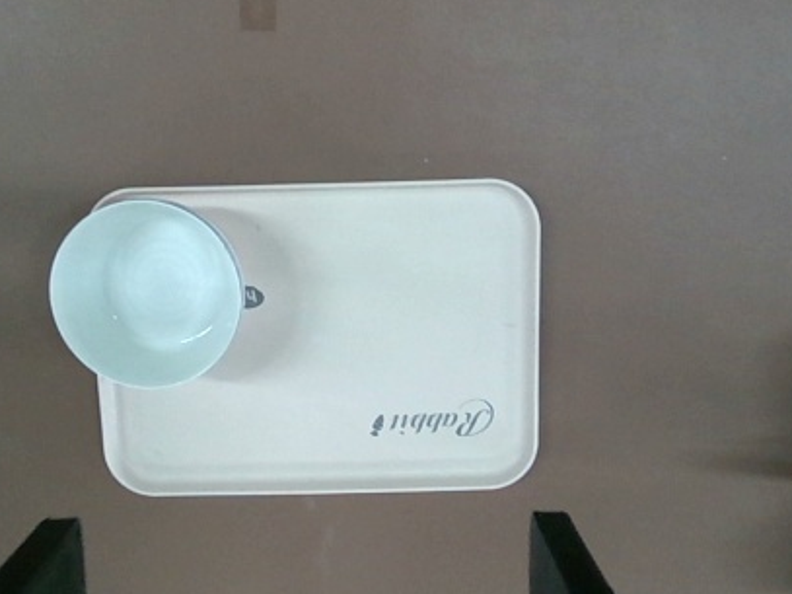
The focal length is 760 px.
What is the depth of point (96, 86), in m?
0.50
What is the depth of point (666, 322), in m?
0.52
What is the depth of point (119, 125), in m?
0.51
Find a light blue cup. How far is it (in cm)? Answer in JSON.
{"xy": [146, 285], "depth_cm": 50.6}
